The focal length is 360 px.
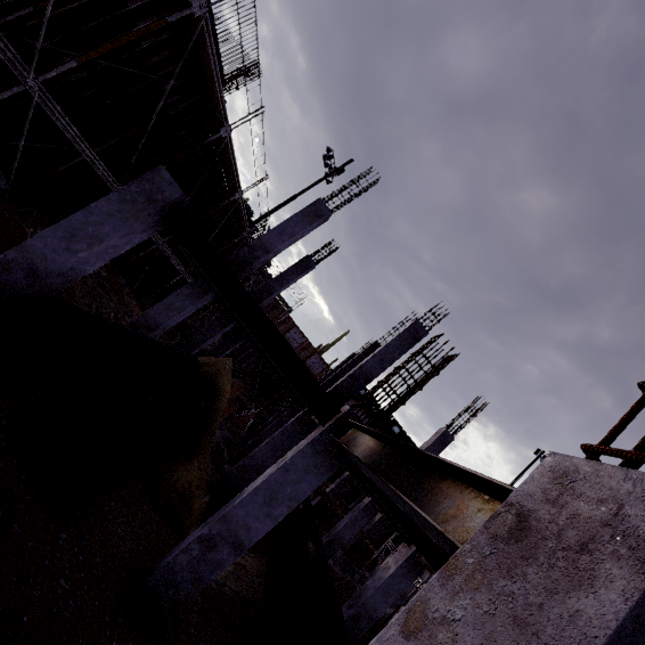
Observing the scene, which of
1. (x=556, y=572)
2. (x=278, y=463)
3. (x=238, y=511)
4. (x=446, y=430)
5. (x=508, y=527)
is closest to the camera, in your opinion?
(x=556, y=572)

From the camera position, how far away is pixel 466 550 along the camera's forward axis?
4.32 ft

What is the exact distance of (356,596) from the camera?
33.4 ft

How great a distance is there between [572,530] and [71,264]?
6.79m

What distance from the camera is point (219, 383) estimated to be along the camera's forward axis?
11.8m

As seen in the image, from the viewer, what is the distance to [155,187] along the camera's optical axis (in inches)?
239

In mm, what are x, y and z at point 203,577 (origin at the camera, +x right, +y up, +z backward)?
(-1642, -3543, -5099)

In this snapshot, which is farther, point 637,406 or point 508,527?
point 637,406

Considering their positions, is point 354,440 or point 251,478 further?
point 251,478

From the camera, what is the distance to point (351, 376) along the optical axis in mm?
10867

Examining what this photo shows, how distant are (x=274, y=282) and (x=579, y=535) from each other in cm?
1568

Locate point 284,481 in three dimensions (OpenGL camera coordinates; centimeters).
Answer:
(-56, -238, -544)

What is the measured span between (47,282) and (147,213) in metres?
1.82

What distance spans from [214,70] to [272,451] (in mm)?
10456

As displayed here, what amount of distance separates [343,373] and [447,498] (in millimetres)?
13712

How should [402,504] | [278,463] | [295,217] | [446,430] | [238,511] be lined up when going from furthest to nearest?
[446,430] > [295,217] > [278,463] > [238,511] > [402,504]

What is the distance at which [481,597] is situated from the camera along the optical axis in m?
1.10

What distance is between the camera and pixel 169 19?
8115mm

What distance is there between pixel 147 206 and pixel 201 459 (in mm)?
6926

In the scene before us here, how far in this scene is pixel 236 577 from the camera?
9.71m

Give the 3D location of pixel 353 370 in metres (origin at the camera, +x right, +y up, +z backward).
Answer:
(0.96, -1.47, -10.90)

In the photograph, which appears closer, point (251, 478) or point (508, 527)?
point (508, 527)

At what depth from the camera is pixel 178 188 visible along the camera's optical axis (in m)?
6.10
